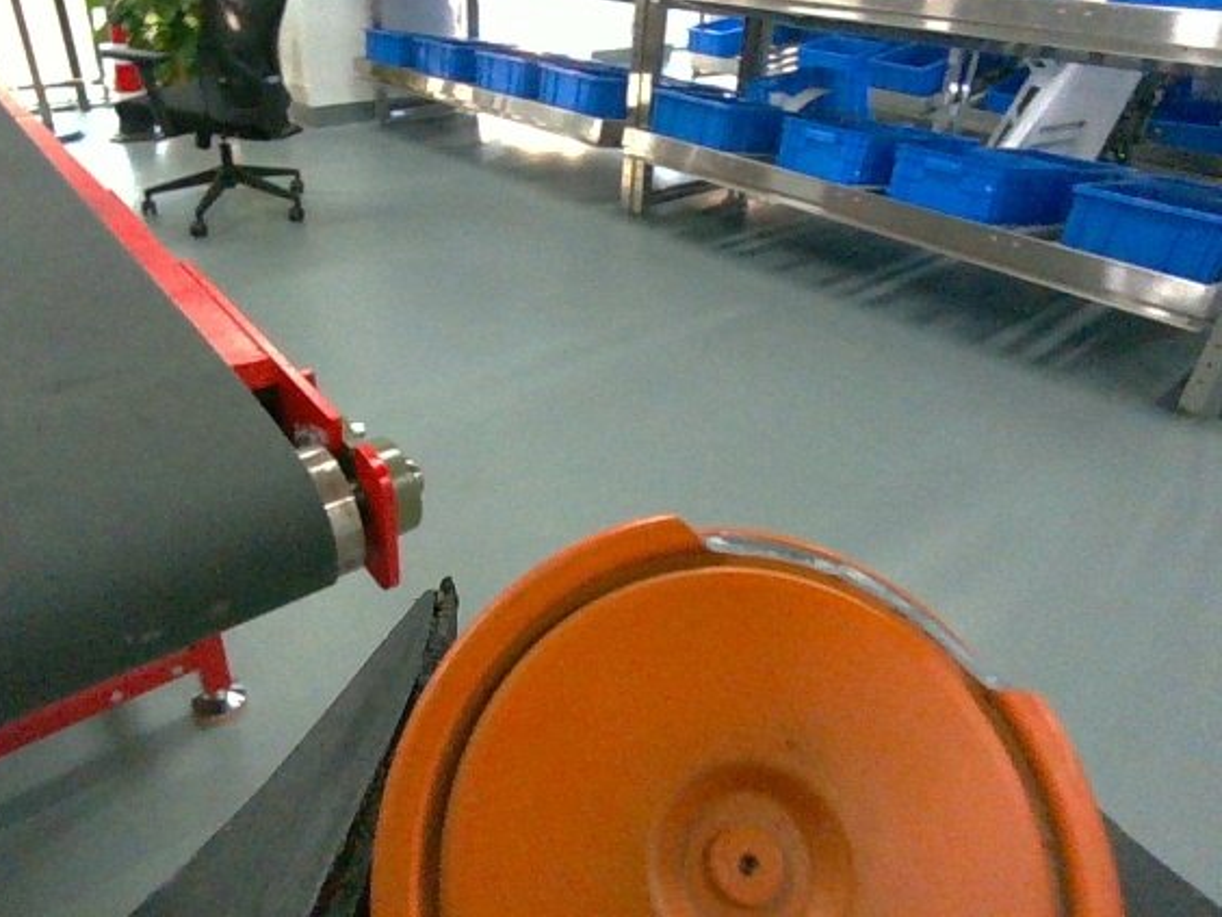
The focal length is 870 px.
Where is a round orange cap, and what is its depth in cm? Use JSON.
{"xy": [722, 746], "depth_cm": 6.4}
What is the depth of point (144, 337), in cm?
65.1
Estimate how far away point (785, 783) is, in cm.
6.5
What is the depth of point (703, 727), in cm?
6.4
